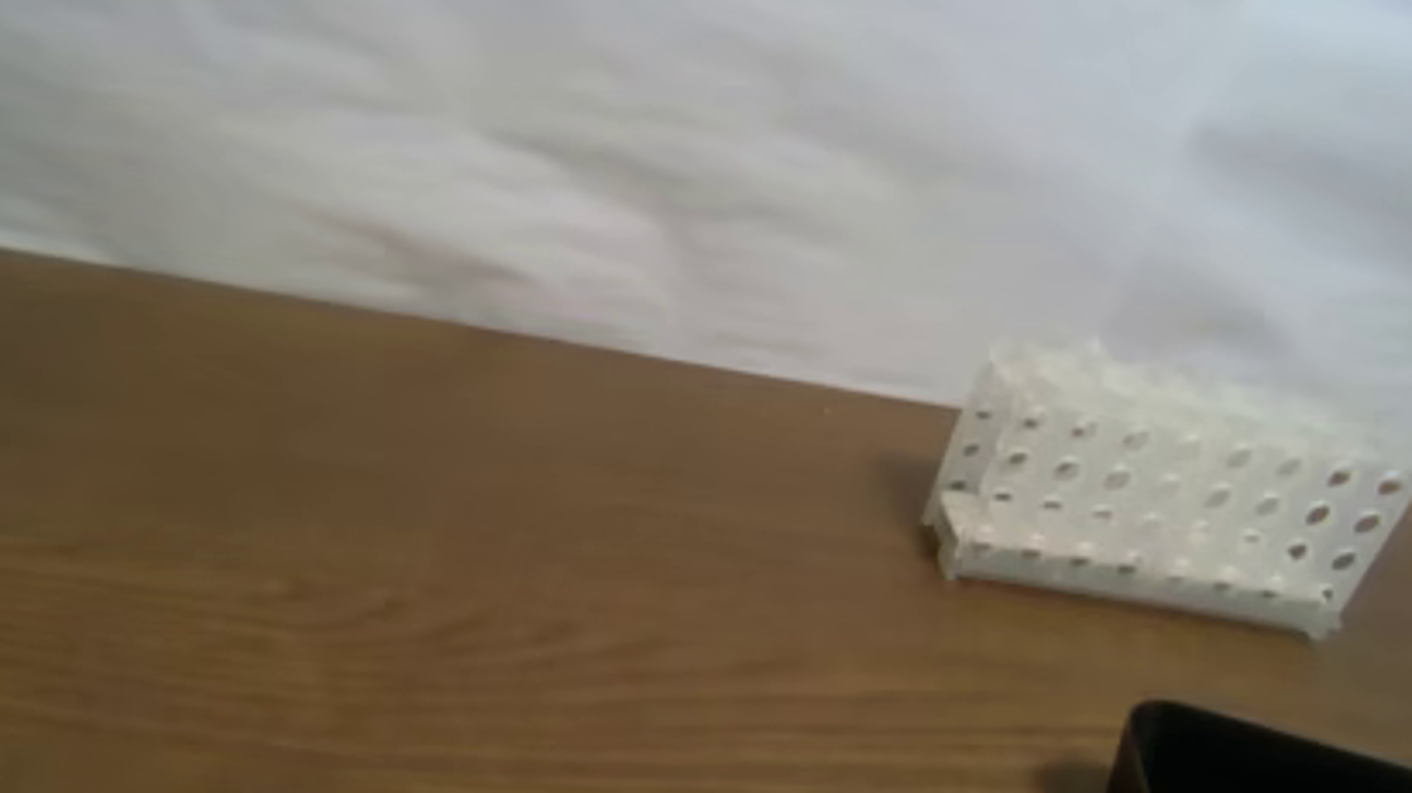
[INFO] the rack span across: 97 millimeters
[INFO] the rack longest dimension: 189 millimeters
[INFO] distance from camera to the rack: 462 millimeters
